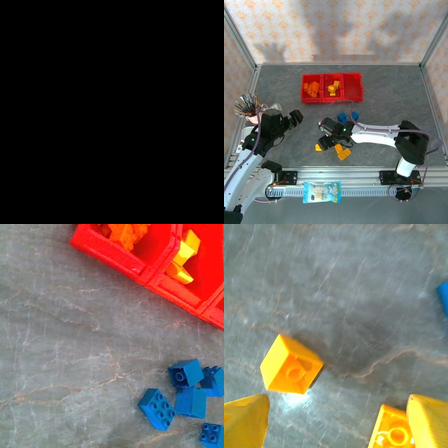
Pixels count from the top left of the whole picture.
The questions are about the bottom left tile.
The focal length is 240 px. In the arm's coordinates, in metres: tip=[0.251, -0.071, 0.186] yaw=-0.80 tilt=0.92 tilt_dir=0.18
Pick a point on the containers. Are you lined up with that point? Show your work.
Containers: pixel (200, 304)
Spot straight below the gripper: (6, 400)
Gap right in the image ~ 0.267 m
Gap up in the image ~ 0.142 m
Image right, in the arm's axes = (cos(yaw), sin(yaw)) = (cos(-0.80), sin(-0.80)) = (0.697, -0.717)
Image up, in the arm's axes = (-sin(yaw), cos(yaw)) = (0.717, 0.697)
Move = gap right * image right + gap up * image up = 0.267 * (0.697, -0.717) + 0.142 * (0.717, 0.697) = (0.288, -0.092) m
Target = tip + move = (0.251, -0.071) + (0.288, -0.092) = (0.539, -0.163) m
Length of the move = sqrt(0.288**2 + (-0.092)**2) = 0.302 m
Lined up (within 0.02 m)? 0.302 >= 0.02, so no
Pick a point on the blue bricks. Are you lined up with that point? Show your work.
Blue bricks: pixel (188, 391)
Spot straight below the gripper: (6, 400)
Gap right in the image ~ 0.247 m
Gap up in the image ~ 0.009 m
Image right, in the arm's axes = (cos(yaw), sin(yaw)) = (cos(-0.80), sin(-0.80)) = (0.697, -0.717)
Image up, in the arm's axes = (-sin(yaw), cos(yaw)) = (0.717, 0.697)
Move = gap right * image right + gap up * image up = 0.247 * (0.697, -0.717) + 0.009 * (0.717, 0.697) = (0.179, -0.171) m
Target = tip + move = (0.251, -0.071) + (0.179, -0.171) = (0.430, -0.242) m
Length of the move = sqrt(0.179**2 + (-0.171)**2) = 0.248 m
Lined up (within 0.02 m)? 0.248 >= 0.02, so no
